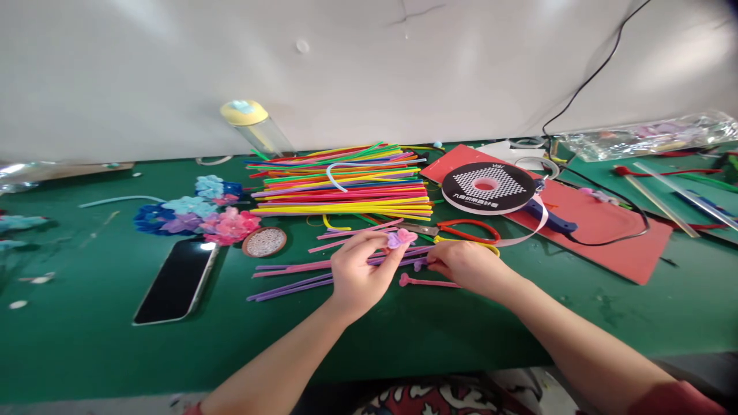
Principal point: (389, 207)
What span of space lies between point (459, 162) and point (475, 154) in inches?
1.97

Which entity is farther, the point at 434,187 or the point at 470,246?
the point at 434,187

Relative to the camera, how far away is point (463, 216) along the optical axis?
0.333m

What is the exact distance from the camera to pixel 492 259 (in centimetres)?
20.4

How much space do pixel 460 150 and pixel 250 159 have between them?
1.763 feet

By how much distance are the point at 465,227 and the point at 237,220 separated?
38.3 centimetres

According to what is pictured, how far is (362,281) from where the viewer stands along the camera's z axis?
0.168 metres

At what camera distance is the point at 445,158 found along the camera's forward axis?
1.322 feet

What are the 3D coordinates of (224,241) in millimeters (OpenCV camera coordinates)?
(-274, 74, 299)

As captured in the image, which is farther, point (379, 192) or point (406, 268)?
point (379, 192)

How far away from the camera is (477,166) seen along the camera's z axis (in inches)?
14.07

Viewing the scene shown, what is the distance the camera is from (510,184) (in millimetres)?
316

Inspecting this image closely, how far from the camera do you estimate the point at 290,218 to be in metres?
0.348

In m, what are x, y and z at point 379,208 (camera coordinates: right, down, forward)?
(-0.019, 0.001, 0.315)

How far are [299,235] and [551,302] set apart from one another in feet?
1.193

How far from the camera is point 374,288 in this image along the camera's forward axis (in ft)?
0.570

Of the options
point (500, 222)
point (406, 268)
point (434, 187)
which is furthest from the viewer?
point (434, 187)

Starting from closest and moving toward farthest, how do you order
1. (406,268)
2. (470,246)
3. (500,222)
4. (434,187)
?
(470,246)
(406,268)
(500,222)
(434,187)

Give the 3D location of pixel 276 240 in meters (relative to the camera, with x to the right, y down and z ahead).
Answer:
(-0.199, 0.077, 0.315)

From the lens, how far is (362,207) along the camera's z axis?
0.317 metres

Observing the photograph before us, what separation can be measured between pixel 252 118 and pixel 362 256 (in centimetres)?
36.3

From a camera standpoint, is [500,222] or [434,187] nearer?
[500,222]

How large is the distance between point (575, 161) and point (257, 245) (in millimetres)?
686
